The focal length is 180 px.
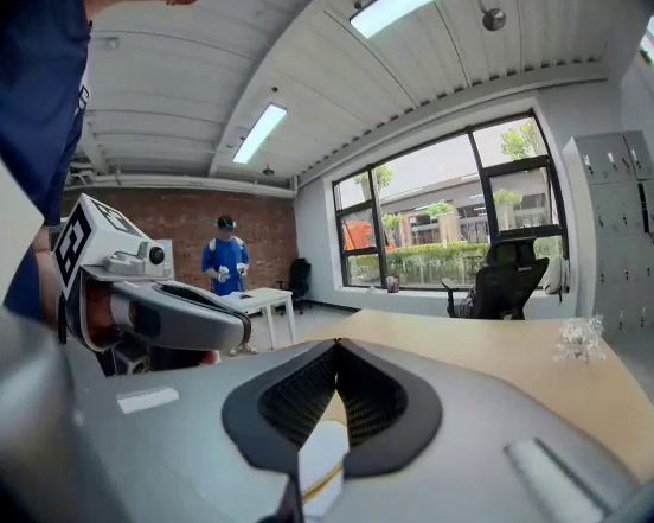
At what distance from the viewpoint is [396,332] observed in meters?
0.649

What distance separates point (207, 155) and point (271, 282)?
2.600 meters

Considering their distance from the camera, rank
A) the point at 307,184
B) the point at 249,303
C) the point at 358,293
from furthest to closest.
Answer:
the point at 307,184, the point at 358,293, the point at 249,303

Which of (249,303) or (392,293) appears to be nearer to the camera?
(249,303)

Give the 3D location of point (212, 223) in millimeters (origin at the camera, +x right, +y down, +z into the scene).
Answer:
(-2049, -649, 2862)

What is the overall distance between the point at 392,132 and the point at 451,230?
1.605 m

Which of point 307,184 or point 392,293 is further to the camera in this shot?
point 307,184

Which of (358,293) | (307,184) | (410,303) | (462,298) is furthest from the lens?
(307,184)

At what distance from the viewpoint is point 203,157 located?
2270 millimetres

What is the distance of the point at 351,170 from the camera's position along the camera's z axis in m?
2.929

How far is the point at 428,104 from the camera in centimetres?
154.0

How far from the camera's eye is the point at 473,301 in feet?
3.581

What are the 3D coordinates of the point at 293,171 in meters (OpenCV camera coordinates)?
(-0.708, -1.821, 3.337)

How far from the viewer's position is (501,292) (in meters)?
0.752

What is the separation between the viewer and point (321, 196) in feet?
10.938

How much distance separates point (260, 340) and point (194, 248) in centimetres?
188.2

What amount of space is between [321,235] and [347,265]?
77.5cm

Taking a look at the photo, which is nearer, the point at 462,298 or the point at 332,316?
the point at 462,298

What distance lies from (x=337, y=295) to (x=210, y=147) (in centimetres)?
323.5

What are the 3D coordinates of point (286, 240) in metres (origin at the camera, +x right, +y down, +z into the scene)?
(-0.913, -0.470, 3.895)

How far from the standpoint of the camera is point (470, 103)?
1.208 metres

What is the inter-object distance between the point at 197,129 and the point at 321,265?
2997mm

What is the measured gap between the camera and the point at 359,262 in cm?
324.3
